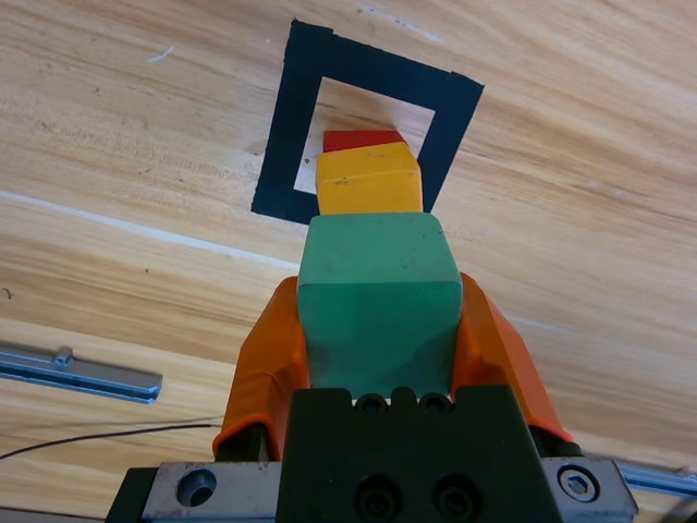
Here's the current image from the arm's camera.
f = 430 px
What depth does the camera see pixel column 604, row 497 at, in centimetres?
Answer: Roughly 7.1 cm.
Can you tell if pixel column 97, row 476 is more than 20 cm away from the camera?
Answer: Yes.
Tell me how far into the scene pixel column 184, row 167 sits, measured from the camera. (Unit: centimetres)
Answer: Roughly 23.8 cm.
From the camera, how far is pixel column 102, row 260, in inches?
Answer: Roughly 10.3 in.
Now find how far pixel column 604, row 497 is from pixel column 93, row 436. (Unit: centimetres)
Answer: Roughly 37.2 cm.
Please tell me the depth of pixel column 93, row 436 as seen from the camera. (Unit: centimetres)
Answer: Roughly 33.5 cm.
